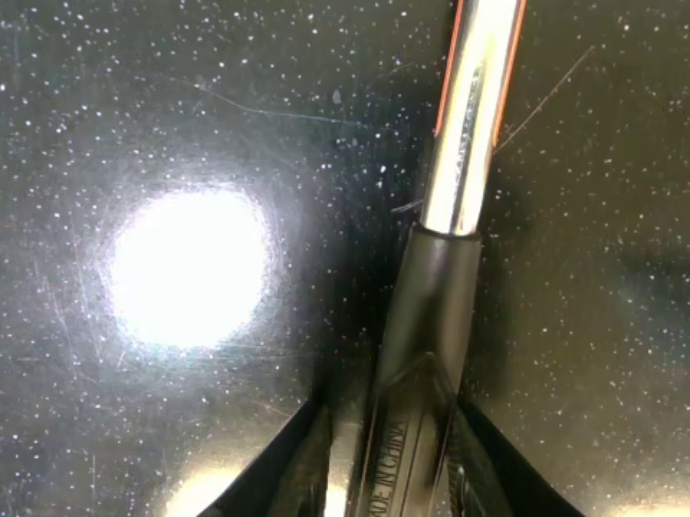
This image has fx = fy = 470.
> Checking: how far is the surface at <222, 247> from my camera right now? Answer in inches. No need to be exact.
4 inches
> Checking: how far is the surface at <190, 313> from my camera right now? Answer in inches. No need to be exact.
4 inches
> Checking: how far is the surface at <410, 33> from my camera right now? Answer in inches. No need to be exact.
3 inches
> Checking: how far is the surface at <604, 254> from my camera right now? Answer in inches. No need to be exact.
3 inches
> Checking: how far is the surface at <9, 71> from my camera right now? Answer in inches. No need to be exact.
3 inches
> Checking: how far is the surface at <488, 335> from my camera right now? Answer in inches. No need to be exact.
4 inches
